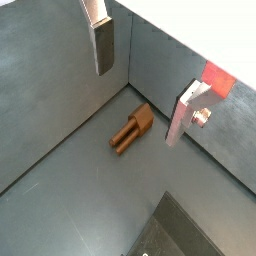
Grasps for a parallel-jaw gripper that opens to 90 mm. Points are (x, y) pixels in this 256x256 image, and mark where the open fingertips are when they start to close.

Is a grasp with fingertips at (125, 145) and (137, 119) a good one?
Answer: No

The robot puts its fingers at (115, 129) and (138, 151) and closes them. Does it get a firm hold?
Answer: Yes

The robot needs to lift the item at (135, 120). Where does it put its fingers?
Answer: [[122, 121], [141, 142]]

